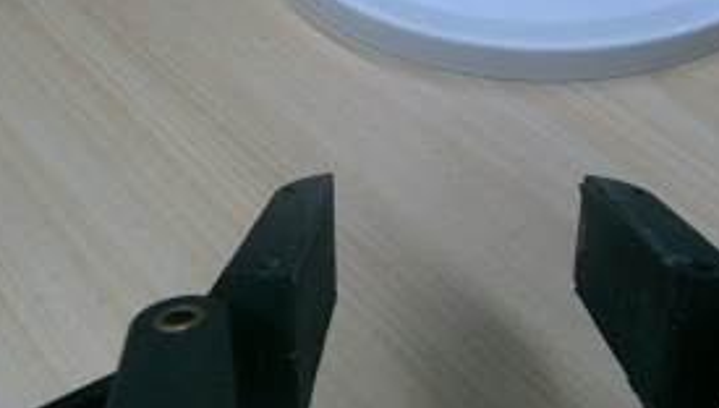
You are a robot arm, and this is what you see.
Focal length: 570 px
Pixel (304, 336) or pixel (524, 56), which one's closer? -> pixel (304, 336)
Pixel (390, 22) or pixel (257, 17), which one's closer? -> pixel (390, 22)
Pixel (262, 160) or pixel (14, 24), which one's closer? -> pixel (262, 160)
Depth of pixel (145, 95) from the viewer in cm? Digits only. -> 17.7
